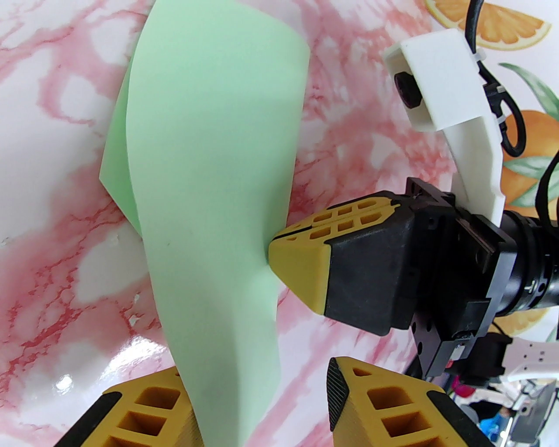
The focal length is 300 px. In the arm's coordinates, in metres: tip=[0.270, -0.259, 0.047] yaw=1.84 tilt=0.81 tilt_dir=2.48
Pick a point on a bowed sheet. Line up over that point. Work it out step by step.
Bowed sheet: pixel (209, 174)
Spot straight below the gripper: (193, 325)
Error right in the picture ≈ 0.008 m
Error up in the picture ≈ 0.066 m
Picture right, in the arm's axes = (cos(yaw), sin(yaw)) = (cos(1.84), sin(1.84)) = (-0.266, 0.964)
Picture up, in the arm's axes = (-sin(yaw), cos(yaw)) = (-0.964, -0.266)
Move = error right · picture right + error up · picture up = 0.008 · (-0.266, 0.964) + 0.066 · (-0.964, -0.266) = (-0.066, -0.010) m
Target = tip + move = (0.270, -0.259) + (-0.066, -0.010) = (0.204, -0.269) m
Distance to move = √((-0.066)² + (-0.010)²) = 0.067 m
Lined up to begin with (within 0.02 m)? 0.067 ≥ 0.02, so no
